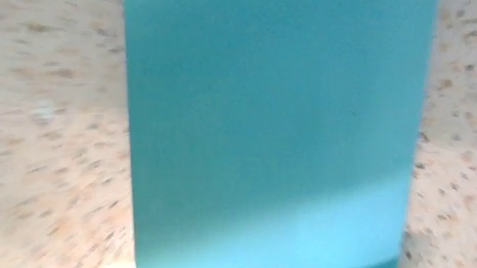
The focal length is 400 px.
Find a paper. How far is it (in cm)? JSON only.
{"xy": [277, 81], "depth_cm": 14.4}
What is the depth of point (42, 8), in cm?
14.8
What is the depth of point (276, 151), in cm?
15.0
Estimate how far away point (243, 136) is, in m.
0.150
